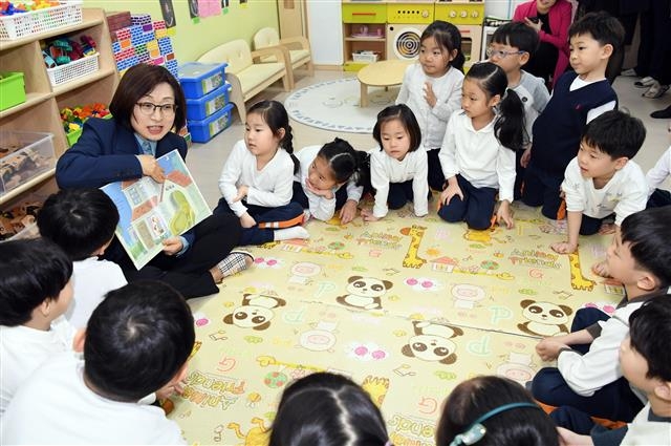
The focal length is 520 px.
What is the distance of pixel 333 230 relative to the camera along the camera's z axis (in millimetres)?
2447

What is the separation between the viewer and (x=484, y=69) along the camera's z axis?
2275 mm

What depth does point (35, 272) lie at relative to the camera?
45.1 inches

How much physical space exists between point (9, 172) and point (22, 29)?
604 millimetres

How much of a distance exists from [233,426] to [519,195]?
6.05ft

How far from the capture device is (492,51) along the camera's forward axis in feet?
8.66

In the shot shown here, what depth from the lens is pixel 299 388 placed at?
0.85m

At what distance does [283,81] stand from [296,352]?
348cm

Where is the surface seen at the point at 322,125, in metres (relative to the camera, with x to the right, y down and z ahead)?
(-0.10, -0.71, 3.79)

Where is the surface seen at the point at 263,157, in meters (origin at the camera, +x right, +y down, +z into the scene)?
(-0.32, -0.29, 2.30)

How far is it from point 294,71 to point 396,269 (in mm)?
3697

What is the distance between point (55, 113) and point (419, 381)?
6.71ft

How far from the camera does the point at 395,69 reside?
425 centimetres

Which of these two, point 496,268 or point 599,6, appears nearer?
point 496,268

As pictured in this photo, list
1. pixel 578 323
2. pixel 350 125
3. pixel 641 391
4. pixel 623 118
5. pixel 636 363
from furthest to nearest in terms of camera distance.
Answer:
pixel 350 125
pixel 623 118
pixel 578 323
pixel 641 391
pixel 636 363

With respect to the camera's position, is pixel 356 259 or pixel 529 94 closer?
pixel 356 259

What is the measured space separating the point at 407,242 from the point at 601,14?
1.35 meters

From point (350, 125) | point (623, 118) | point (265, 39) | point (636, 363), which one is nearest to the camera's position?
point (636, 363)

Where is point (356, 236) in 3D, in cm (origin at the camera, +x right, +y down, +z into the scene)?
(10, 6, 239)

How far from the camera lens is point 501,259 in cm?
217

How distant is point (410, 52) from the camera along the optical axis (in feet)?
16.4

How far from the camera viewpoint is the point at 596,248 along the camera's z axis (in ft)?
7.27

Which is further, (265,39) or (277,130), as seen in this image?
(265,39)
